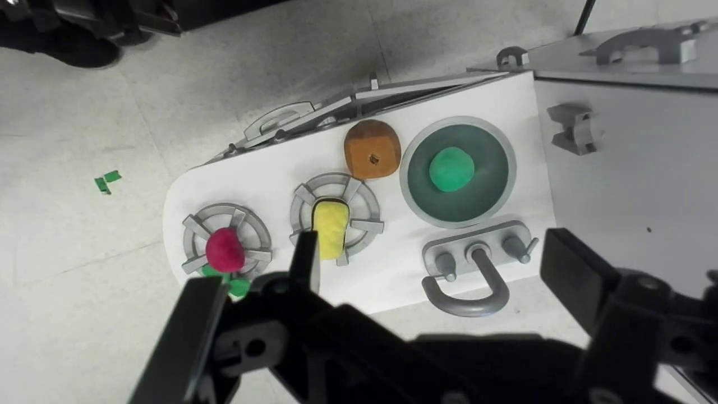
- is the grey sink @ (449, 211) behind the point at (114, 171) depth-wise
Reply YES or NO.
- NO.
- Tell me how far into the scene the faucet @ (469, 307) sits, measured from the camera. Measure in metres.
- 0.470m.
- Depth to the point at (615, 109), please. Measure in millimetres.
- 377mm.
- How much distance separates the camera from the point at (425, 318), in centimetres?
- 119.3cm.
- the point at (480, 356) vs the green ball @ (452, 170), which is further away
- The green ball @ (452, 170).
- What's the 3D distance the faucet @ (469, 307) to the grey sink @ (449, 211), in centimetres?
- 16.5cm.
